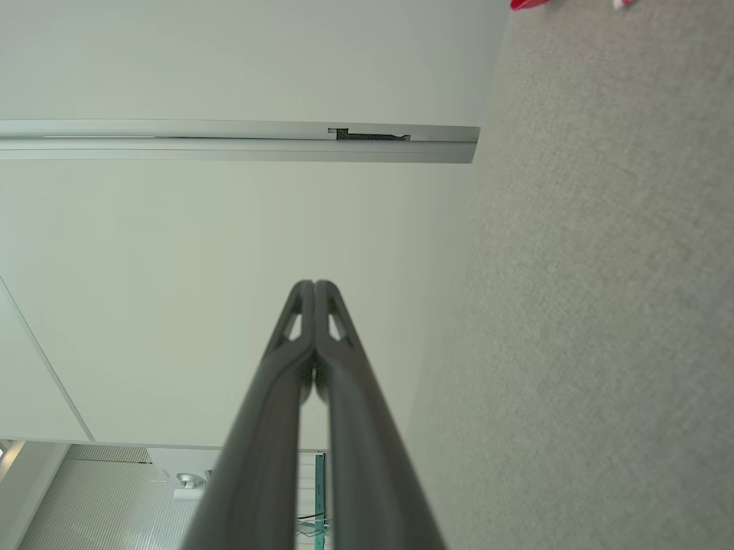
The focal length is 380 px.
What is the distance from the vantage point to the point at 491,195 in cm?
33.0

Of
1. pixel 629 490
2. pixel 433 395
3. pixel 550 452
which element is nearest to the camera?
pixel 629 490

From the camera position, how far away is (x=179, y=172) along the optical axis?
2.092 feet

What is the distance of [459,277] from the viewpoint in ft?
1.29

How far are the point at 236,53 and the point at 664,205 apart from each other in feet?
1.91

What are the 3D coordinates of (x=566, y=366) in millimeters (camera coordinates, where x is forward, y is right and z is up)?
(222, 110, -51)

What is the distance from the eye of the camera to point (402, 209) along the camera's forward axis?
0.73m

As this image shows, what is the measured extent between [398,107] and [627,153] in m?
0.49

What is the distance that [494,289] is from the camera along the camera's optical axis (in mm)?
311

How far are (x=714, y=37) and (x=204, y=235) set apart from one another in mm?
732

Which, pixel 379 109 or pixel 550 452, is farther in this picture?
pixel 379 109

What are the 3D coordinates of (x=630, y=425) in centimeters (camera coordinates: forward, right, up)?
(17.9, 11.7, -6.7)

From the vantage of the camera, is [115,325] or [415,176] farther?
[115,325]

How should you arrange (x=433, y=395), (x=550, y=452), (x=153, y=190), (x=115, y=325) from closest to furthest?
1. (x=550, y=452)
2. (x=433, y=395)
3. (x=153, y=190)
4. (x=115, y=325)

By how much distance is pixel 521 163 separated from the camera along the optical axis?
0.908 ft

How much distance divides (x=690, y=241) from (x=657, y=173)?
33mm

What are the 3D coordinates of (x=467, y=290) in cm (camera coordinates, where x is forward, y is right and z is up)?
(36.9, 9.4, -1.5)

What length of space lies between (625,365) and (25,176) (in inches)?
34.90

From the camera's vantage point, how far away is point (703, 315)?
0.487 ft

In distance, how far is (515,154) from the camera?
0.943ft

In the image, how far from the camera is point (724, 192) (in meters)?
0.14

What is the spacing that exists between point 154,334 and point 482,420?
82.1 cm

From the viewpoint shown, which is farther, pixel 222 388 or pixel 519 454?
pixel 222 388
